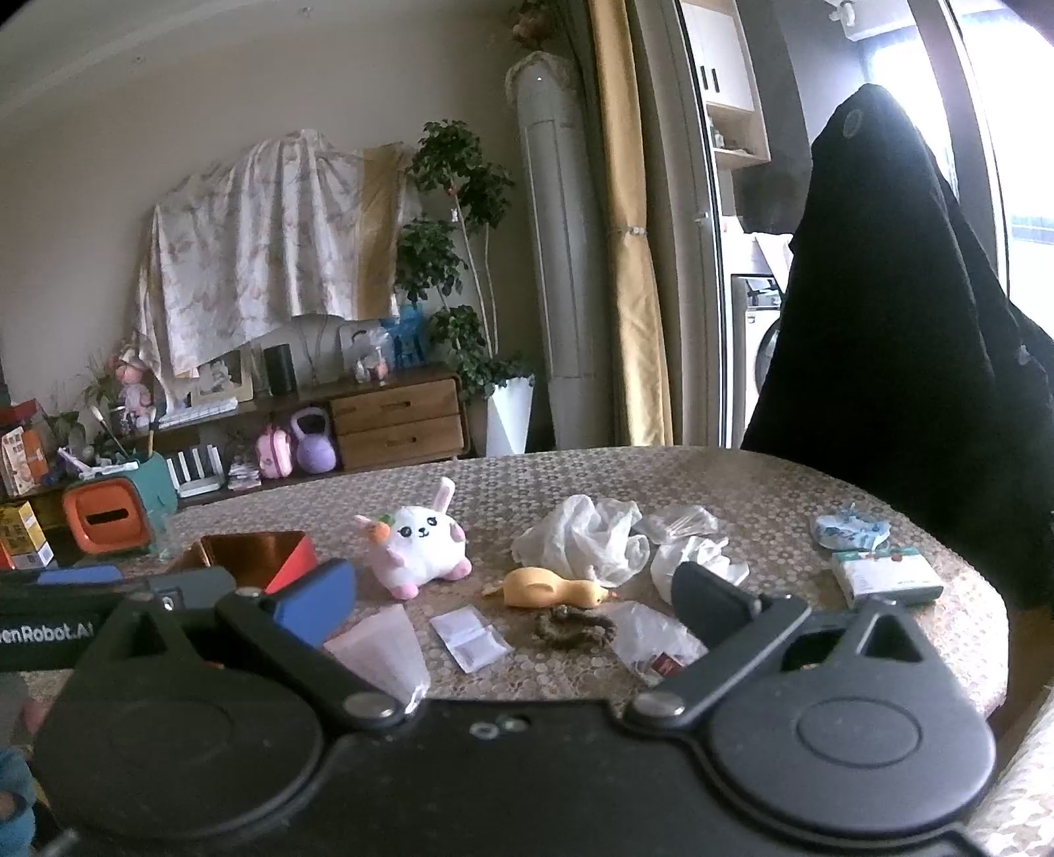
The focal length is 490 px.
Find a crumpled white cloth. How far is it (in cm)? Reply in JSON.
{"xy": [580, 538], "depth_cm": 53.3}
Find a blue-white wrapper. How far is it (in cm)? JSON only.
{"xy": [850, 531], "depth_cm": 49.6}
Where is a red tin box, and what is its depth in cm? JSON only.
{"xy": [264, 558], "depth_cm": 57.3}
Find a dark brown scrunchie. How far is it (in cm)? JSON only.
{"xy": [574, 627], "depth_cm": 43.6}
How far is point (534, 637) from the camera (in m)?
0.44
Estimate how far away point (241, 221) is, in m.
1.69
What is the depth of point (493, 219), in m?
1.90
